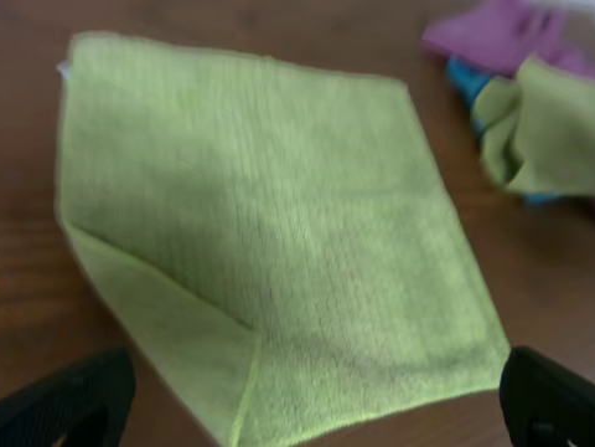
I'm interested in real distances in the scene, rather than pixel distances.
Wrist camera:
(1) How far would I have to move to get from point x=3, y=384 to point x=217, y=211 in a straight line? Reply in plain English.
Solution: ~14.6 cm
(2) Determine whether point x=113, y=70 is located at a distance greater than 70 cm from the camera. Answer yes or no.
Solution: no
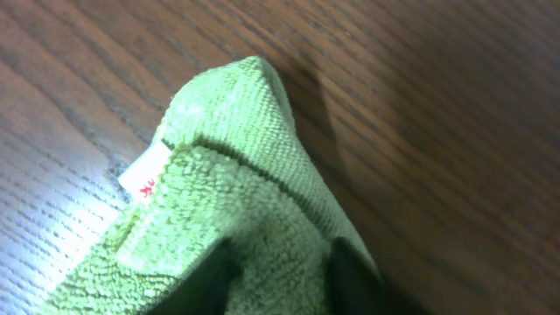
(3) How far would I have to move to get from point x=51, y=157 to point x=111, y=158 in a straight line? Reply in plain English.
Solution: ~2.3 cm
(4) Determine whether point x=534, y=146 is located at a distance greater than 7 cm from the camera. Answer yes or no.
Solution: yes
